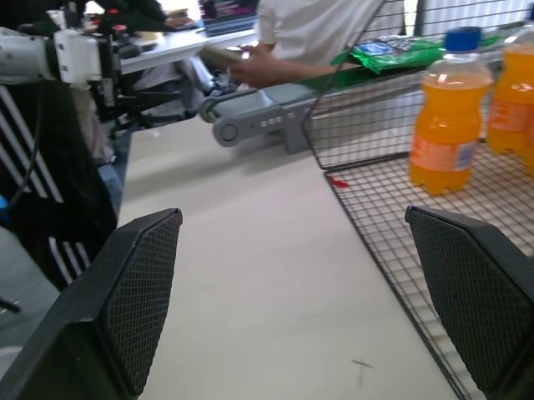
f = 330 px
max dimension of the orange bottle at (456,82) - 159 millimeters
width across the orange bottle at (456,82) - 51 millimeters
the orange bottle at (456,82) depth value - 287 millimeters
